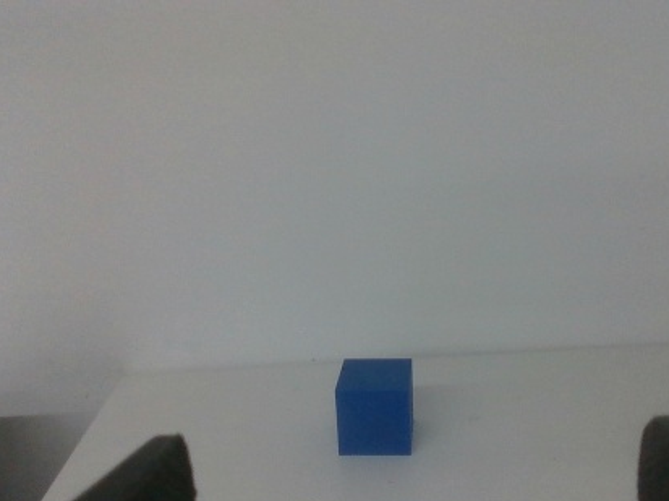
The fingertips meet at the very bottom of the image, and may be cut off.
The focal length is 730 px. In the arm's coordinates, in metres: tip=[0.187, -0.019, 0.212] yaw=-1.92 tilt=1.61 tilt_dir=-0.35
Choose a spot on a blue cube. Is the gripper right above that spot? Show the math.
Blue cube: at (374, 406)
Going straight down, the gripper lands: below the picture
Error right in the picture ≈ -0.023 m
Error up in the picture ≈ 0.347 m
Picture right, in the arm's axes = (cos(yaw), sin(yaw)) = (cos(-1.92), sin(-1.92)) = (-0.342, -0.940)
Picture up, in the arm's axes = (-sin(yaw), cos(yaw)) = (0.940, -0.342)
Move = error right × picture right + error up × picture up = -0.023 × (-0.342, -0.940) + 0.347 × (0.940, -0.342) = (0.334, -0.097) m
Target = tip + move = (0.187, -0.019) + (0.334, -0.097) = (0.521, -0.116) m
Distance to move = √(0.334² + (-0.097)²) = 0.348 m
Lined up (within 0.02 m)? 0.348 ≥ 0.02, so no
